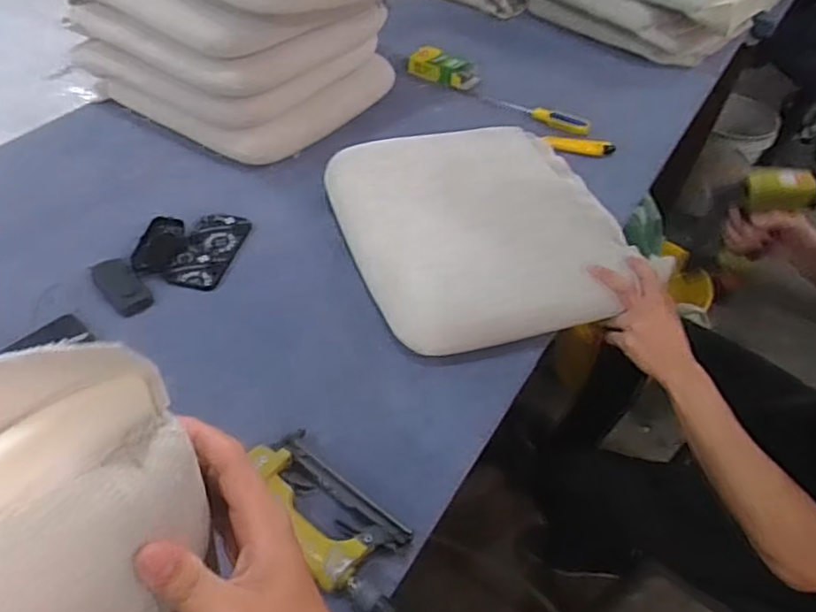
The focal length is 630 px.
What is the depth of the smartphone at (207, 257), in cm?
96.3
